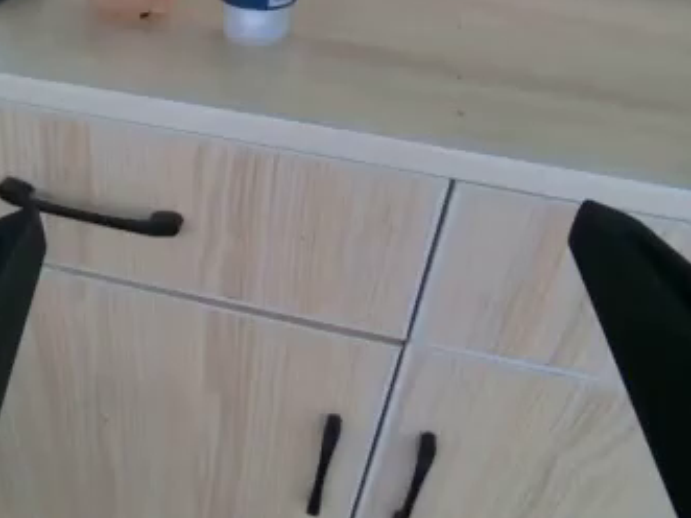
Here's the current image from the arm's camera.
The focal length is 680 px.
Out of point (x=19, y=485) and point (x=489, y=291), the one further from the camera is point (x=19, y=485).
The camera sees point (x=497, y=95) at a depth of 48.4cm.
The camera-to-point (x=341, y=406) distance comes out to 55.6cm.
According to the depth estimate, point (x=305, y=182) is 42.8cm from the camera.
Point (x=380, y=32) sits 54.1cm from the camera.
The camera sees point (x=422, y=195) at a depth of 42.9cm.
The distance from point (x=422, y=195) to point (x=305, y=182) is 7.1cm.
